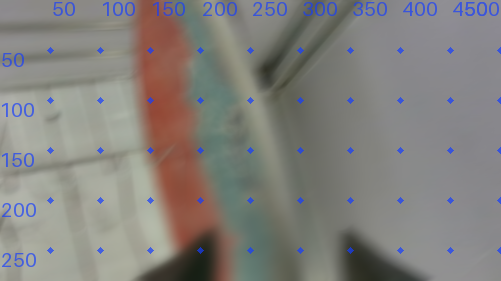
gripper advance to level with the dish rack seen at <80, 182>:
10.8 cm
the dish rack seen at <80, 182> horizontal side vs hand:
Left
